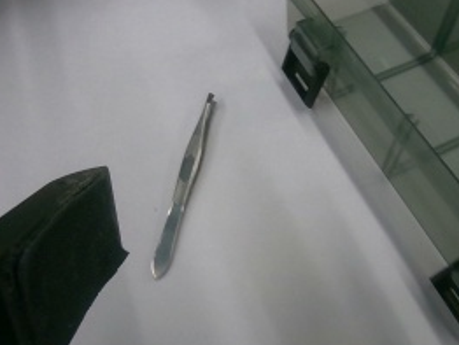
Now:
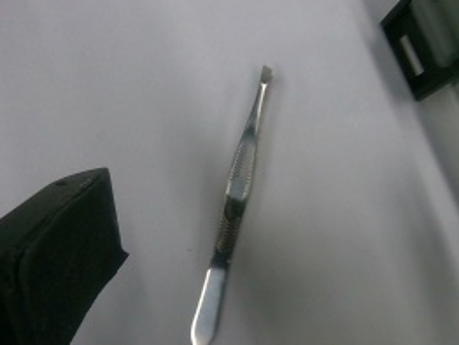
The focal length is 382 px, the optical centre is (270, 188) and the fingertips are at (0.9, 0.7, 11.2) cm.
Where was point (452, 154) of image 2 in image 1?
[339, 141]
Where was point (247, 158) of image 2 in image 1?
[197, 145]
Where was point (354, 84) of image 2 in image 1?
[269, 104]
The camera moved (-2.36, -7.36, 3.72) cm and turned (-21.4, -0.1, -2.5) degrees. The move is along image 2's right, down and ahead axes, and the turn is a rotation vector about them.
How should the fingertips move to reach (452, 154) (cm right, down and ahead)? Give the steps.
Same point in image 1: (339, 141)
Lens distortion: small
With the camera's turn undone = (339, 141) rotated by (21.4, 0.1, 2.5) degrees = (354, -15)
Parallax in y = -15 − 154 = -169 px
Pixels from centre = -15 − 188 = -203 px
Depth = (focal length × move down − pixels from centre × move ahead) ÷ parallax = (382 × (-7.36) − (-203) × 3.72) ÷ (-169) = (-2811.52 − (-755.16)) ÷ (-169) = -2056.36 ÷ (-169) = 12.2 cm
Right of the camera = (x − centre x) × depth ÷ focal length = (452 − 270) × 12.2 ÷ 382 = 5.8 cm
Down from the camera = (y − centre y) × depth ÷ focal length = (154 − 188) × 12.2 ÷ 382 = -1.1 cm
From the fingertips = (right, down, depth) − fingertips = (5.8, -1.1, 12.2) − (0.9, 0.7, 11.2) = (4.9, -1.8, 1.0) cm
Between the fingers? maybe
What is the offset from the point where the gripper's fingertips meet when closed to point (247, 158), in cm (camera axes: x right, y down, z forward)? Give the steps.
Same point in image 1: (197, 145)
Lens distortion: small
With the camera's turn undone = (197, 145) rotated by (21.4, 0.1, 2.5) degrees = (194, -17)
Parallax in y = -17 − 158 = -175 px
Pixels from centre = -17 − 188 = -205 px
Depth = (focal length × move down − pixels from centre × move ahead) ÷ parallax = (382 × (-7.36) − (-205) × 3.72) ÷ (-175) = (-2811.52 − (-762.6)) ÷ (-175) = -2048.92 ÷ (-175) = 11.7 cm
Right of the camera = (x − centre x) × depth ÷ focal length = (247 − 270) × 11.7 ÷ 382 = -0.7 cm
Down from the camera = (y − centre y) × depth ÷ focal length = (158 − 188) × 11.7 ÷ 382 = -0.9 cm
From the fingertips = (right, down, depth) − fingertips = (-0.7, -0.9, 11.7) − (0.9, 0.7, 11.2) = (-1.6, -1.6, 0.5) cm
Between the fingers? maybe
